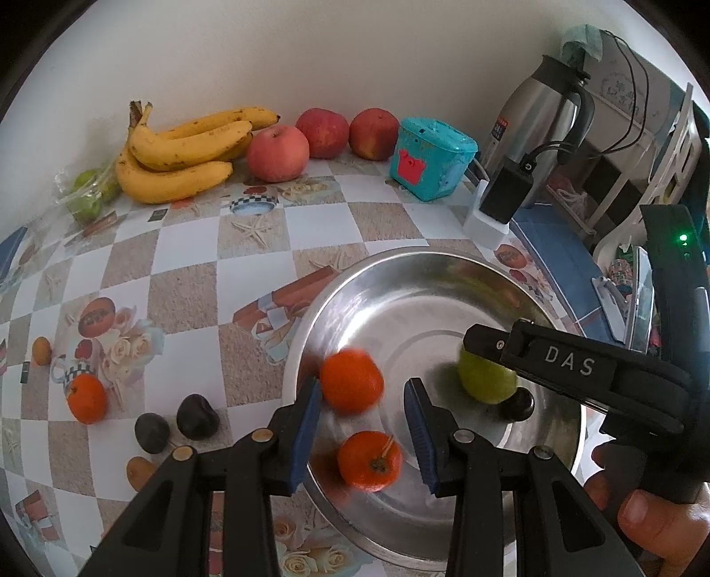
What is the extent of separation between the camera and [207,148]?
0.225 metres

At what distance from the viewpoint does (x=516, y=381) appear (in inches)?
6.38

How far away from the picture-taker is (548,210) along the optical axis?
15.78 inches

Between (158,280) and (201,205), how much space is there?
103mm

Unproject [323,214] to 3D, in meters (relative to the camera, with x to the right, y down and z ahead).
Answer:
(-0.037, -0.099, 0.262)

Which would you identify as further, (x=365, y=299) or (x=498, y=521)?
(x=365, y=299)

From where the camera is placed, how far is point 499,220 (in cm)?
27.1

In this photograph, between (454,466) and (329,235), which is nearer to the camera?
(454,466)

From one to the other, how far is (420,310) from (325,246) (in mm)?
101

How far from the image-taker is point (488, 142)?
1.161 ft

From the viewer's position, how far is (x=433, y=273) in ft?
0.729

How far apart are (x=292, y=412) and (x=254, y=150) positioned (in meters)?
0.280

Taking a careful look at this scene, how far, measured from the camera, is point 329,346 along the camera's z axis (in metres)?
0.179

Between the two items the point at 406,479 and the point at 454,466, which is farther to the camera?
the point at 406,479

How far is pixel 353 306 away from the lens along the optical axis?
0.635 feet

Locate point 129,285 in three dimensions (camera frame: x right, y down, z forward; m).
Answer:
(-0.210, -0.024, 0.182)

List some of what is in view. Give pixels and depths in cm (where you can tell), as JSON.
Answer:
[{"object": "round tangerine", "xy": [352, 381], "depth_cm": 14.7}, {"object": "teal plastic box", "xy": [431, 158], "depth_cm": 26.1}, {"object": "round stainless-steel bowl", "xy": [448, 555]}, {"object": "stem", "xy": [381, 466], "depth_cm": 12.8}, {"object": "chequered tabletop", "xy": [187, 302], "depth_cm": 18.7}, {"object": "steel kettle", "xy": [539, 111], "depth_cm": 25.5}]

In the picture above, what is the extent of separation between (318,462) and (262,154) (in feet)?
0.945
